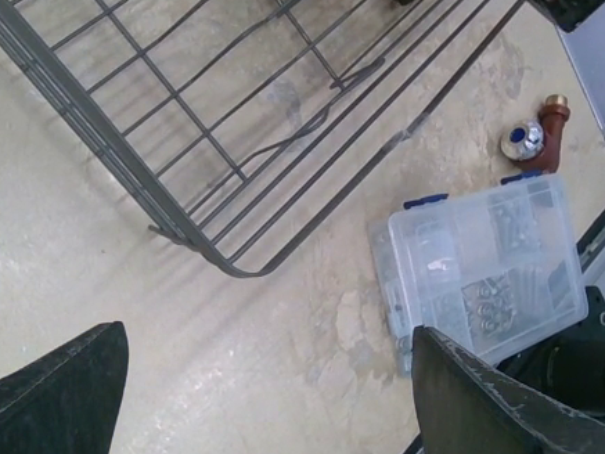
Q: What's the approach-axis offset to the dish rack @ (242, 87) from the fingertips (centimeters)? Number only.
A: 27.6
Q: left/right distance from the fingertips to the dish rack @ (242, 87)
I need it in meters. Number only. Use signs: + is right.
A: -0.031
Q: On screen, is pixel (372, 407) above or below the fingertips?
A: below
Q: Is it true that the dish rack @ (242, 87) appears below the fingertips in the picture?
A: no
